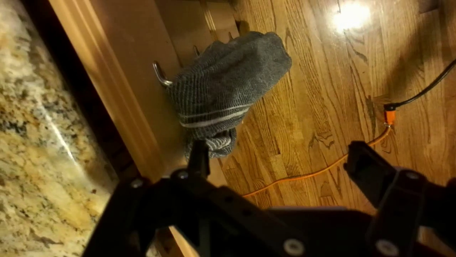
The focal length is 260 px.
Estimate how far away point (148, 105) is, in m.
0.248
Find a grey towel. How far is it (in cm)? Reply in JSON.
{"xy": [239, 67], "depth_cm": 38.4}
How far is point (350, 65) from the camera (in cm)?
97.2
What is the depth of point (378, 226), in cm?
7.7
